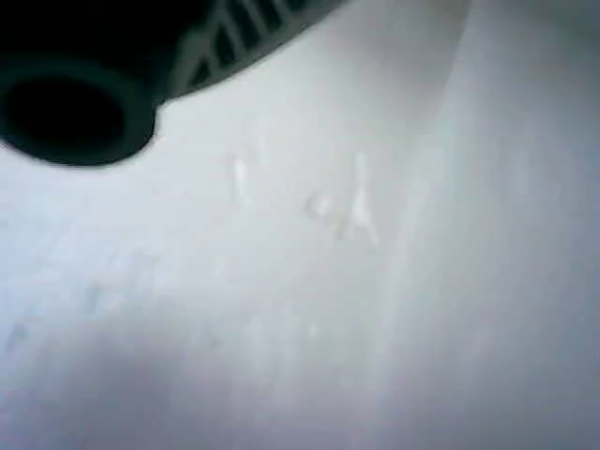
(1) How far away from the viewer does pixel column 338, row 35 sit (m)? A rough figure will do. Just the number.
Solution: 0.17
